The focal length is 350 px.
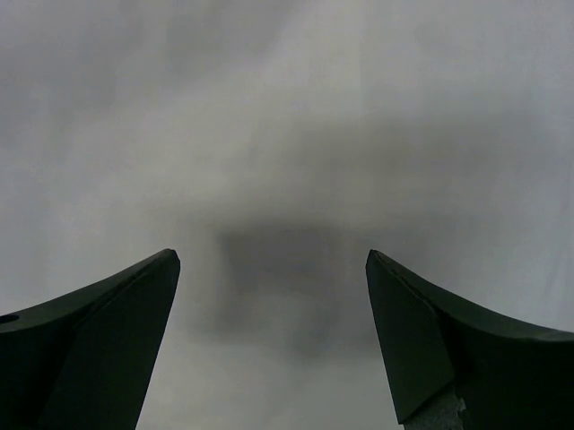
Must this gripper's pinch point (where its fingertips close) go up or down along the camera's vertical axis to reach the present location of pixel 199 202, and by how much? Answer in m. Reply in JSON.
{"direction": "up", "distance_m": 0.026}

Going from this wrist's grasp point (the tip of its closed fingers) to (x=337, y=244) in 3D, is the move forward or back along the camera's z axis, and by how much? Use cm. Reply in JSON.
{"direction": "forward", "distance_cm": 3.6}

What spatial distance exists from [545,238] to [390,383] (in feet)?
0.39

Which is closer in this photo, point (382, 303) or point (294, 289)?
point (382, 303)

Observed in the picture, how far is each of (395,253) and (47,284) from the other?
0.21m

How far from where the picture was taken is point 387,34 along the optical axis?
6.01 inches

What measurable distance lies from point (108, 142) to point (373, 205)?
0.14m

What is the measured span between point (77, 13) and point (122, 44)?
24mm

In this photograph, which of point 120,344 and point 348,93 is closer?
point 120,344

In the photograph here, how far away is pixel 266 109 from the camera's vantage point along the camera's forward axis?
0.17 m

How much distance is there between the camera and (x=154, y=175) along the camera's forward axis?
18.4 cm

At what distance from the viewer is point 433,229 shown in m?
0.18

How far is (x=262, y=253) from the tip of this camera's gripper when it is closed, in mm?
43

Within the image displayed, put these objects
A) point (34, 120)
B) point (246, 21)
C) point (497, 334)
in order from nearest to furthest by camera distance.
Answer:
point (497, 334) → point (246, 21) → point (34, 120)

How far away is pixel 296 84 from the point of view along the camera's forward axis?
0.16 m

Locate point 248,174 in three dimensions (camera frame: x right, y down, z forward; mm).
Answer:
(-19, -23, 178)

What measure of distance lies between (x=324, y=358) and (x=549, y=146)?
16.1 cm

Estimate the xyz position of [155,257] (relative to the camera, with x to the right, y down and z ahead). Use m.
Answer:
(-0.049, 0.014, 0.131)

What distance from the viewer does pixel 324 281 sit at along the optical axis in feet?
0.63

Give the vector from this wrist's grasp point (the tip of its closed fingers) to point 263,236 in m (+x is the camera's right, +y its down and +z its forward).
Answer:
(-0.007, -0.008, 0.039)

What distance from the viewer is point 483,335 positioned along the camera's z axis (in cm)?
6.4

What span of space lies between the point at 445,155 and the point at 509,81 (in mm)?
40

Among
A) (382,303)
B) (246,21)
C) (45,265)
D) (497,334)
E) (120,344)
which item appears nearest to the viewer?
(497,334)

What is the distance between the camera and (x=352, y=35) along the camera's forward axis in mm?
154

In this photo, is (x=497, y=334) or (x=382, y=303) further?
(x=382, y=303)

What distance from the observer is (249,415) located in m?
0.23

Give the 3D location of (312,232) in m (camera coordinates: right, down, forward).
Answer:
(0.013, 0.006, 0.185)
